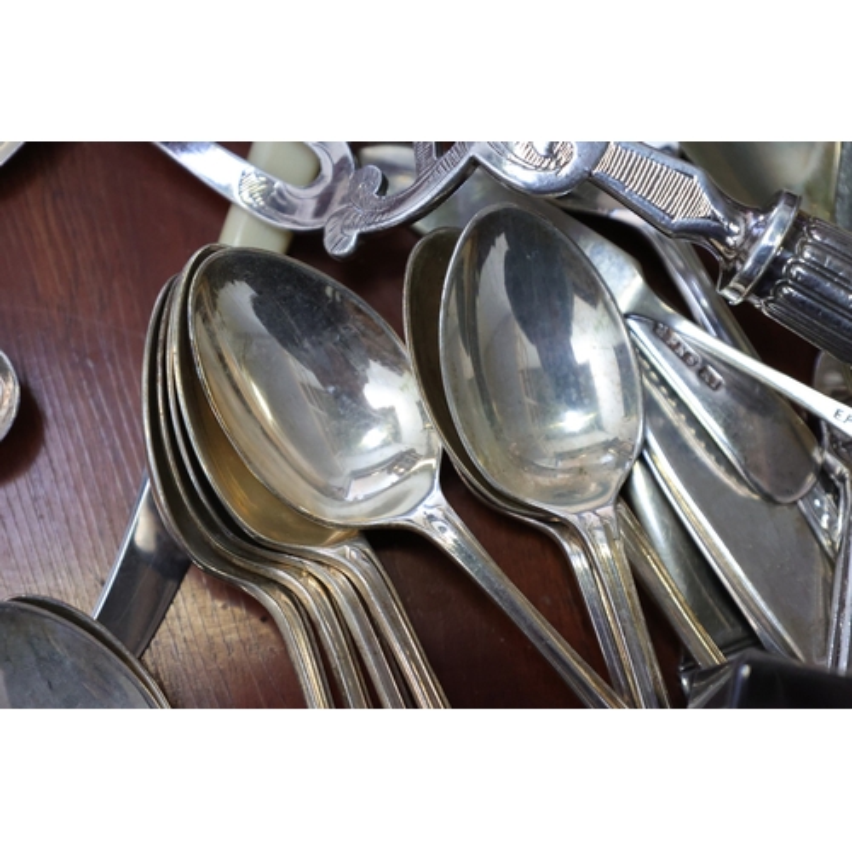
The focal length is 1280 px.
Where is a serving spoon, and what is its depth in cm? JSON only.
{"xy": [549, 396], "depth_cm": 27.4}
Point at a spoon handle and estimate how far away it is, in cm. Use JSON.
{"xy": [508, 598], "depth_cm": 25.6}
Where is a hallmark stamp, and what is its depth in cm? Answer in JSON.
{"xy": [689, 356], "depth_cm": 27.4}
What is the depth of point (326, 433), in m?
0.270
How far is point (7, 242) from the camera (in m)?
0.284
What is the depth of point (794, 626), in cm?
25.7
